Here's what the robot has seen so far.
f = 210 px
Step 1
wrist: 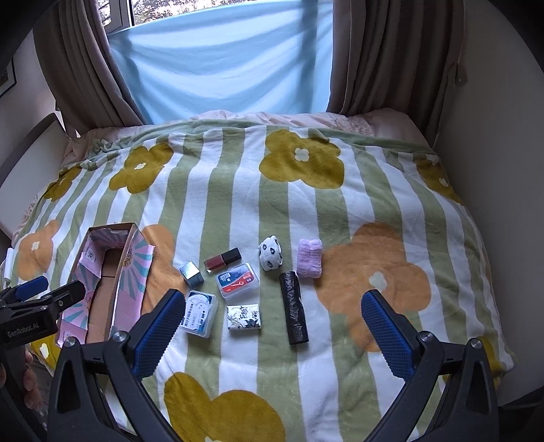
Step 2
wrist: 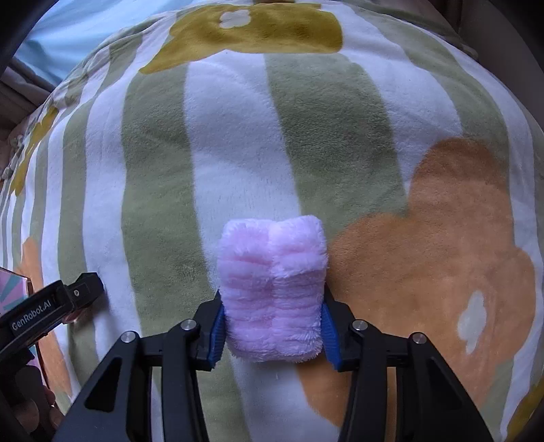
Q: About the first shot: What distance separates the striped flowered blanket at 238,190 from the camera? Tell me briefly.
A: It's about 0.53 m away.
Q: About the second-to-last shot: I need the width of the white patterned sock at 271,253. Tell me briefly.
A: Something like 0.05 m.
